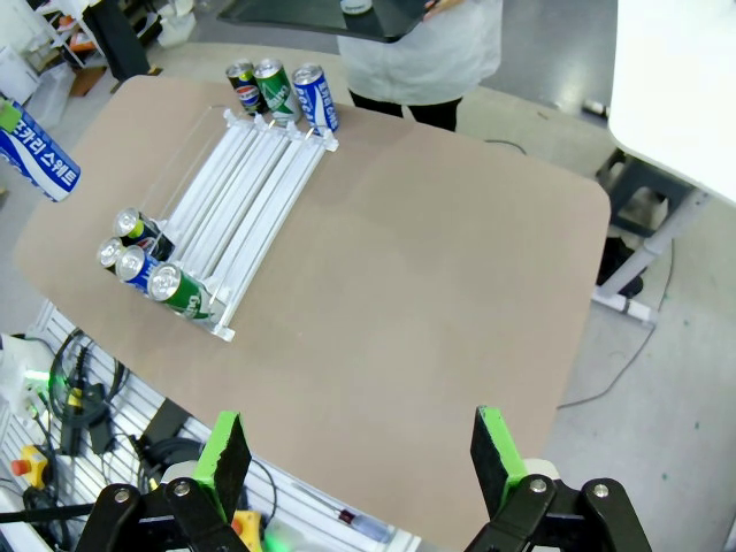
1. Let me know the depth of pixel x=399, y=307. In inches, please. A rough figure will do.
About 23 inches
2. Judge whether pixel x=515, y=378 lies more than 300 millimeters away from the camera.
Yes
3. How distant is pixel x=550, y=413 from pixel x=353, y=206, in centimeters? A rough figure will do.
About 42 centimeters
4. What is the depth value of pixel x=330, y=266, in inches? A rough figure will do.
About 24 inches
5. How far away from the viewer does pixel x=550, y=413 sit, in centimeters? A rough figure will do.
About 50 centimeters
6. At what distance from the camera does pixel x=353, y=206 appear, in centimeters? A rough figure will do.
About 65 centimeters
